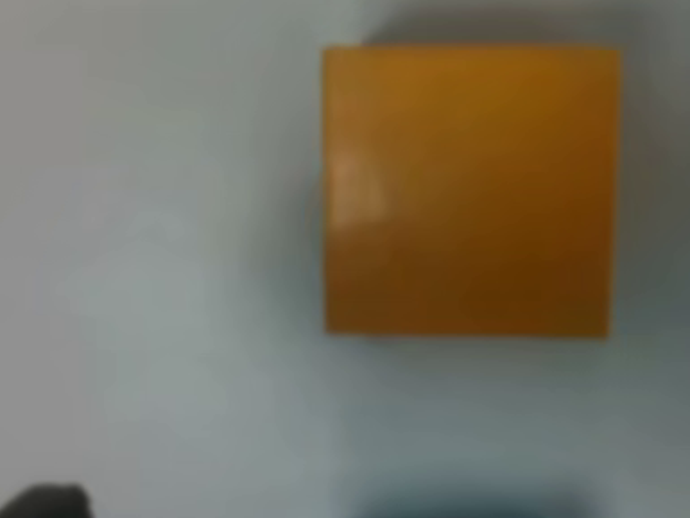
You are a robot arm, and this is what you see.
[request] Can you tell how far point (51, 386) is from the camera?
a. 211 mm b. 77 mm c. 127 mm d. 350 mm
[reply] a
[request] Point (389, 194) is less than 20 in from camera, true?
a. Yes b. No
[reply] a
